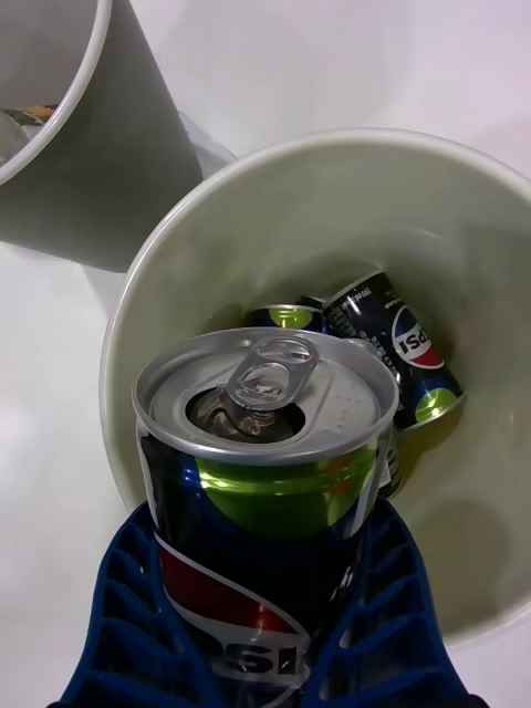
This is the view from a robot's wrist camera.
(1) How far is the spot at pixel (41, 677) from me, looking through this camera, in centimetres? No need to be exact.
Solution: 42 centimetres.
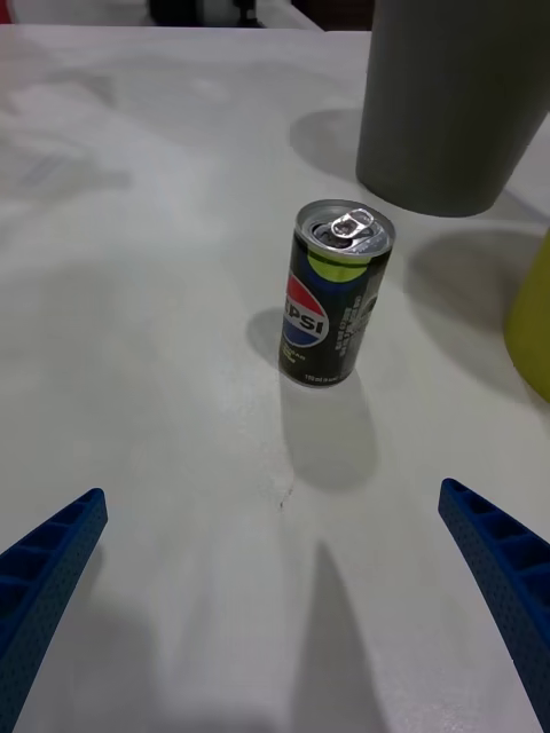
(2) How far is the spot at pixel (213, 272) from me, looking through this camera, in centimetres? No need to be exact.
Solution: 36 centimetres.
